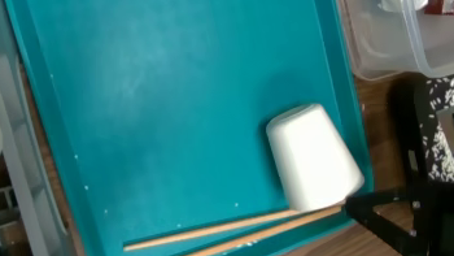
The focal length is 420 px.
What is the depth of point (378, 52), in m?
0.455
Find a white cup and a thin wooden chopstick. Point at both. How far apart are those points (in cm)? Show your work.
White cup: pixel (319, 172), depth: about 38.4 cm
Thin wooden chopstick: pixel (215, 248), depth: about 42.2 cm
Difference in the image plane: about 12.4 cm
Depth difference = 42.2 - 38.4 = 3.8 cm
Distance = sqrt(difference in the image plane^2 + depth difference^2) = sqrt(12.4^2 + 3.8^2) = 13.0 cm
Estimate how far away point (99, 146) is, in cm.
38.7
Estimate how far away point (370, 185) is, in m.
0.453
